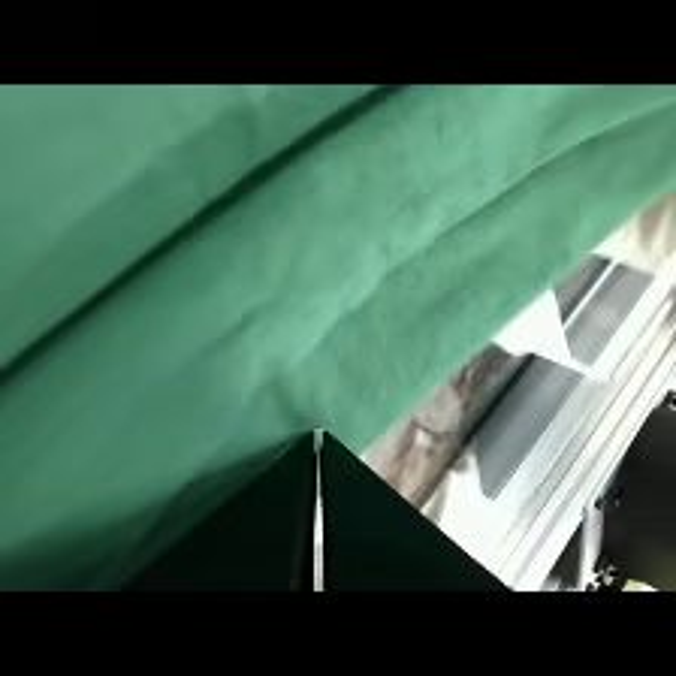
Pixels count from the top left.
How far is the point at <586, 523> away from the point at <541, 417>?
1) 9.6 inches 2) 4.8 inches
2
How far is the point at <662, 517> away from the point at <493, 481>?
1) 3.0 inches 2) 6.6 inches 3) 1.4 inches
2
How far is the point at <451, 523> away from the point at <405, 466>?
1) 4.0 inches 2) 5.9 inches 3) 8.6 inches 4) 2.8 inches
4
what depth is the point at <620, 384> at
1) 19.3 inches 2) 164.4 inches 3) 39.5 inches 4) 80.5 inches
1
